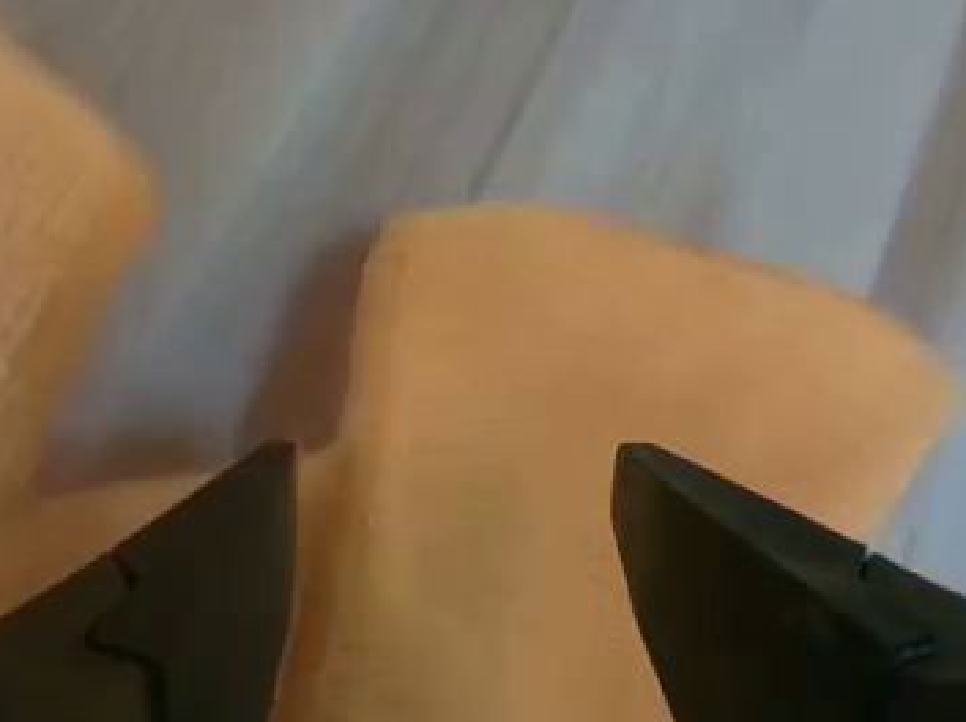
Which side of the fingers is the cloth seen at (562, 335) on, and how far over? 1.9 cm right
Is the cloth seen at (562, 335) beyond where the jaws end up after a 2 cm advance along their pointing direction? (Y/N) Y
